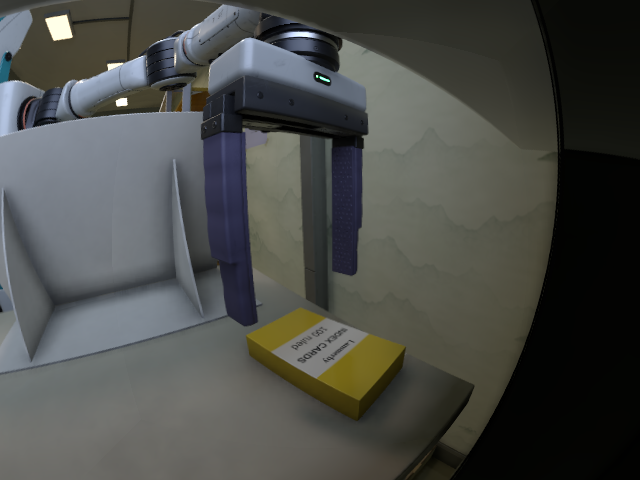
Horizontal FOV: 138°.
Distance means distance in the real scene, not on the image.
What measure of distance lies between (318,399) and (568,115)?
0.774 ft

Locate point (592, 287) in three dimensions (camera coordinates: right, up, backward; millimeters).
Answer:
(196, -34, -116)

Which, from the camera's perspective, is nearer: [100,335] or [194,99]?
[100,335]

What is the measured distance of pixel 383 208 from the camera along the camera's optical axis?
31.97 inches

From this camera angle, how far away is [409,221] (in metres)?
0.744

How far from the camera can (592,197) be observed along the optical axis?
0.111 metres

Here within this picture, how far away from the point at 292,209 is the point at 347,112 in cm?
104.4

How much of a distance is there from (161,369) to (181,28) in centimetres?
286.3

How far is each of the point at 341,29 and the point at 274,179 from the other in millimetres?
1321

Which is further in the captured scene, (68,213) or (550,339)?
(68,213)

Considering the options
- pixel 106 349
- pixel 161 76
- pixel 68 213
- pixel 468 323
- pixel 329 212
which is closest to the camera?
pixel 106 349

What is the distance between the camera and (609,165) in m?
0.095

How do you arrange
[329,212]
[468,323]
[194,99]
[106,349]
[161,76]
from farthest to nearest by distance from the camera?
[194,99] → [329,212] → [468,323] → [161,76] → [106,349]

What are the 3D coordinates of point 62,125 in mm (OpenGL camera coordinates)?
(-290, 129, -176)

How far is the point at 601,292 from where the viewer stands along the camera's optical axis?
0.110 m

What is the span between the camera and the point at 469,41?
3.6 centimetres

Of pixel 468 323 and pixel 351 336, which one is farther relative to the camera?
pixel 468 323

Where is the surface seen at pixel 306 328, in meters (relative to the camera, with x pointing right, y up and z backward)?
(-0.013, -0.088, -0.252)

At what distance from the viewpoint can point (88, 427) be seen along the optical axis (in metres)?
0.116

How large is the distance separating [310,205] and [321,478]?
0.915m

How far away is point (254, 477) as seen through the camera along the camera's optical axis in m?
0.115

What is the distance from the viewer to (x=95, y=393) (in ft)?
0.505

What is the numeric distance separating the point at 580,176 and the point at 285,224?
4.038 feet
